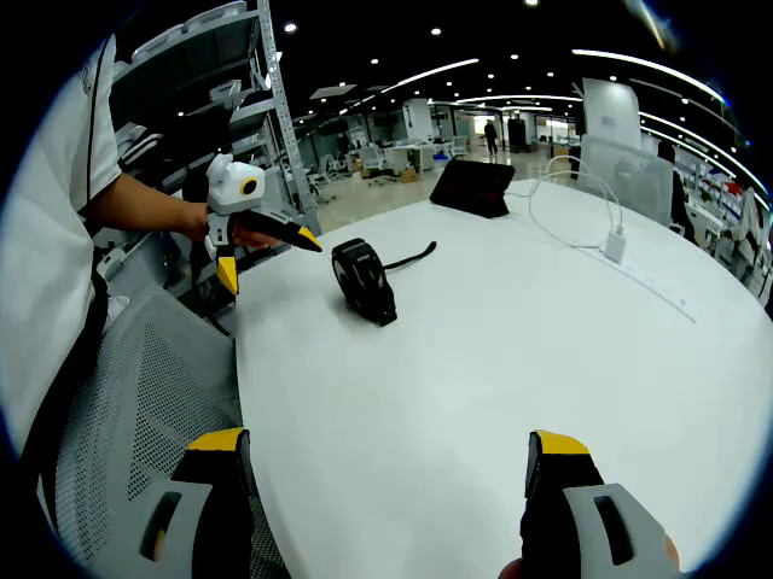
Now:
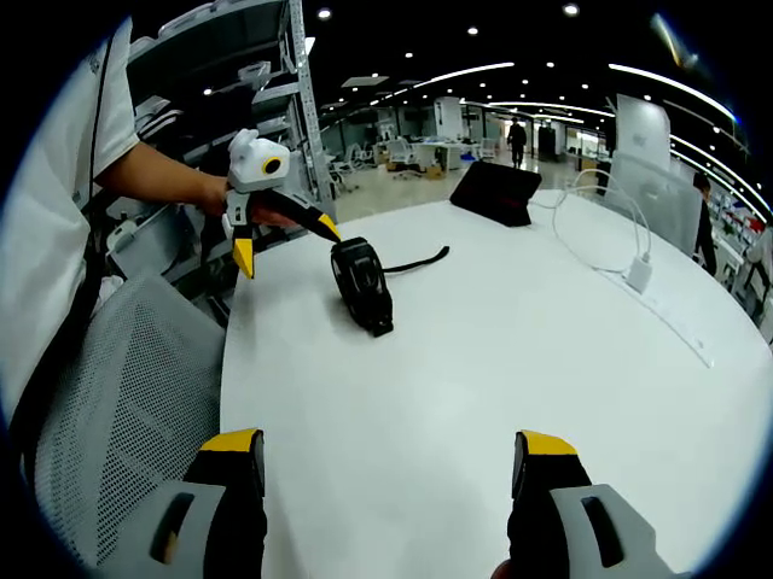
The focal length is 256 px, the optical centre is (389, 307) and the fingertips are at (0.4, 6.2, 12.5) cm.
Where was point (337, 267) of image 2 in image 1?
[340, 266]
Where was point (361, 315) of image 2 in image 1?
[366, 308]
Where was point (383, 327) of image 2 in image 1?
[388, 316]
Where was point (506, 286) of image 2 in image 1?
[493, 270]
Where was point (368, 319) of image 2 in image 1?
[373, 311]
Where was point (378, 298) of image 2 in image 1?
[380, 292]
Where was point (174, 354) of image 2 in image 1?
[185, 366]
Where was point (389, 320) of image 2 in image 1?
[392, 310]
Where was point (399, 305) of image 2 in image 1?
[398, 298]
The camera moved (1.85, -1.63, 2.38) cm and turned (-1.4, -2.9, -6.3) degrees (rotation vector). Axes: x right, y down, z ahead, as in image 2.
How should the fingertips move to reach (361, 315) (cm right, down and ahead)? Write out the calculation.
Same point in image 1: (366, 308)
Lens distortion: small
Corrected for the turn = (366, 308) rotated by (1.4, 2.9, 6.3) degrees = (379, 300)
Parallax in x = 379 − 361 = 18 px
Pixels from centre = 379 − 389 = -10 px
Depth = (focal length × move right − pixels from centre × move ahead) ÷ parallax = (256 × 1.85 − (-10) × 2.38) ÷ 18 = (473.6 − (-23.8)) ÷ 18 = 497.4 ÷ 18 = 27.6 cm
Right of the camera = (x − centre x) × depth ÷ focal length = (361 − 389) × 27.6 ÷ 256 = -3.0 cm
Down from the camera = (y − centre y) × depth ÷ focal length = (315 − 307) × 27.6 ÷ 256 = 0.9 cm
Offset = (right, down, depth) − fingertips = (-3.0, 0.9, 27.6) − (0.4, 6.2, 12.5) = (-3.4, -5.3, 15.1) cm
Between the fingers? no
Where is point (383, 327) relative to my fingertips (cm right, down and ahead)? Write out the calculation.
Same point in image 1: (388, 316)
Lens distortion: small
Corrected for the turn = (388, 316) rotated by (1.4, 2.9, 6.3) degrees = (400, 310)
Parallax in x = 400 − 383 = 17 px
Pixels from centre = 400 − 389 = 11 px
Depth = (focal length × move right − pixels from centre × move ahead) ÷ parallax = (256 × 1.85 − 11 × 2.38) ÷ 17 = (473.6 − 26.18) ÷ 17 = 447.42 ÷ 17 = 26.3 cm
Right of the camera = (x − centre x) × depth ÷ focal length = (383 − 389) × 26.3 ÷ 256 = -0.6 cm
Down from the camera = (y − centre y) × depth ÷ focal length = (327 − 307) × 26.3 ÷ 256 = 2.1 cm
Offset = (right, down, depth) − fingertips = (-0.6, 2.1, 26.3) − (0.4, 6.2, 12.5) = (-1.0, -4.1, 13.8) cm
Between the fingers? no
